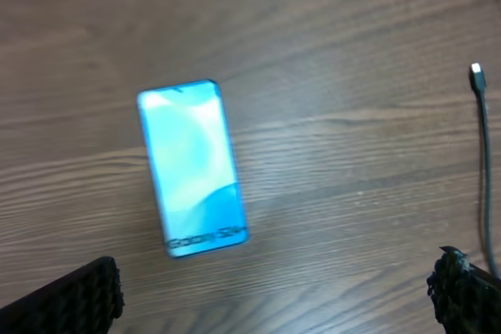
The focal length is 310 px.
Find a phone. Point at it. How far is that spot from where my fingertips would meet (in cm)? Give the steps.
Where the fingertips would meet: at (264, 273), depth ≈ 9.5 cm
Phone: at (190, 149), depth ≈ 28.4 cm
Ahead = object depth − fingertip depth = 28.4 − 9.5 = 18.9 cm
Right of the fingertips ≈ -7.1 cm
Down from the fingertips ≈ -4.8 cm
Distance = √(ahead² + right² + down²) = √(18.9² + (-7.1)² + (-4.8)²) = 20.8 cm
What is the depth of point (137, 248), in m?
0.284
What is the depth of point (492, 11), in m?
0.336
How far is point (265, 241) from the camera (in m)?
0.296
